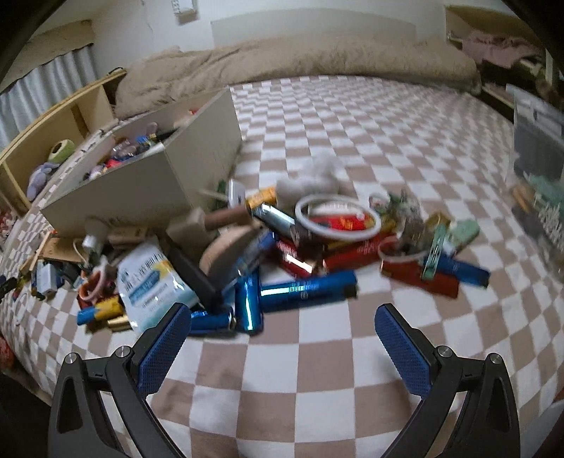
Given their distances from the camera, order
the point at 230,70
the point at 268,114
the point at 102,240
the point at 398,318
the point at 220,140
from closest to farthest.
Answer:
1. the point at 398,318
2. the point at 102,240
3. the point at 220,140
4. the point at 268,114
5. the point at 230,70

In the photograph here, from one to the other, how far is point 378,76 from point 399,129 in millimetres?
599

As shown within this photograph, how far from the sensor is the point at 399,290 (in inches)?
6.52

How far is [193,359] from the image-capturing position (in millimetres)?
148

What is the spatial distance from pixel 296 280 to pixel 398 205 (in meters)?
0.132

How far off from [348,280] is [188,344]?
0.145 metres

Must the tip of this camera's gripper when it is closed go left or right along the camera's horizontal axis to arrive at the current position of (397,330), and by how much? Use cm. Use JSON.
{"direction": "right", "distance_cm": 4.9}

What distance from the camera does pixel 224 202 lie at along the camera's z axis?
0.238 metres

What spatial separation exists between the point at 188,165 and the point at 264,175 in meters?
0.126

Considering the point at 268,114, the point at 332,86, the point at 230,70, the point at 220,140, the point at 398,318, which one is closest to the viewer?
the point at 398,318

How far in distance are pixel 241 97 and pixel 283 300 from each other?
71.4 centimetres

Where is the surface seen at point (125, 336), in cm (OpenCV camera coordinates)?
(-16.2, 9.7, 16.3)

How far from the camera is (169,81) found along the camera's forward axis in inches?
28.31

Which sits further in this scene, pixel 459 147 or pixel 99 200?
pixel 459 147

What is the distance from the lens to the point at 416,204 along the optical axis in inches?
8.41

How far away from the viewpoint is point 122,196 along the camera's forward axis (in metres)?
0.175

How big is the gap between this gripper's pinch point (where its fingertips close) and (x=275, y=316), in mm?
46

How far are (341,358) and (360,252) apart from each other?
3.70 inches

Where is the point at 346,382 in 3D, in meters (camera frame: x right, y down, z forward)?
(0.043, 0.098, 0.125)

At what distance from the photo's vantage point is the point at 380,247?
0.186 meters

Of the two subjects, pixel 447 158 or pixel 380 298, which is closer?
pixel 380 298

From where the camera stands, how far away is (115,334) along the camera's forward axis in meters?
0.164

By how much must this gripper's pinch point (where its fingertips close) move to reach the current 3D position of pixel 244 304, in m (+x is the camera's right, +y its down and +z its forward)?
(-0.033, 0.014, 0.041)

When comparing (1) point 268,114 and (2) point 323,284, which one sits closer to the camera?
(2) point 323,284

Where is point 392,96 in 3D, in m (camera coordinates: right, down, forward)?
(0.345, -0.466, 0.517)

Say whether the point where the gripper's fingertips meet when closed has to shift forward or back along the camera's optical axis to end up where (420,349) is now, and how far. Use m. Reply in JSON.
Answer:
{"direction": "back", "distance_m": 0.065}

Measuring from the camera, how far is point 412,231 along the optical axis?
176mm
